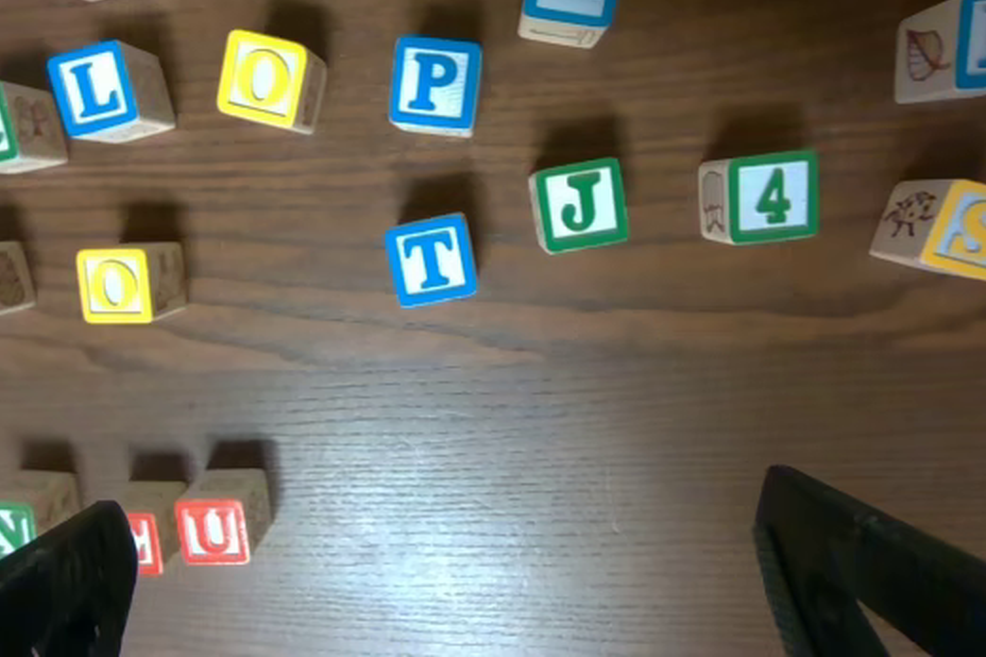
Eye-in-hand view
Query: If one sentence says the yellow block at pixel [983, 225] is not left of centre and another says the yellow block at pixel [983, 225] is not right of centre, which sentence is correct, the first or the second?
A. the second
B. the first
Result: B. the first
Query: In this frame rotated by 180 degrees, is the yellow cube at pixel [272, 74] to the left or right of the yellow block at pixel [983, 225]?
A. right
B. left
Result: A. right
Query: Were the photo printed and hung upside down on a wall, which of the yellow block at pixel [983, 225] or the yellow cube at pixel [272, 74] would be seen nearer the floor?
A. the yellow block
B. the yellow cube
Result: B. the yellow cube
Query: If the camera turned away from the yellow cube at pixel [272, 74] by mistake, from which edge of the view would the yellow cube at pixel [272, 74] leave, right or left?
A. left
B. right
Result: A. left
